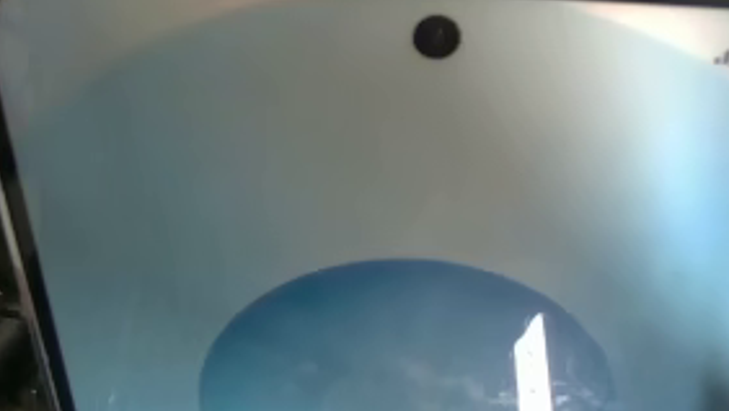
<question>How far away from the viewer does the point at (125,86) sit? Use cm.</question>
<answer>Roughly 6.6 cm.</answer>
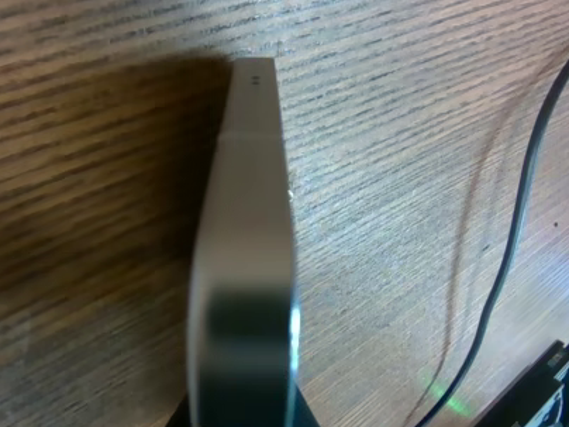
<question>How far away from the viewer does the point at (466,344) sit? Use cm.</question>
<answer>Roughly 28.4 cm.</answer>
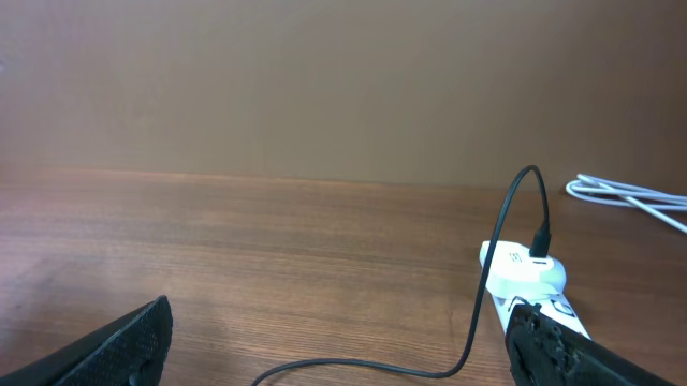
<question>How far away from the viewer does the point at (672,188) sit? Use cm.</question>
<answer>Roughly 58.9 cm.</answer>
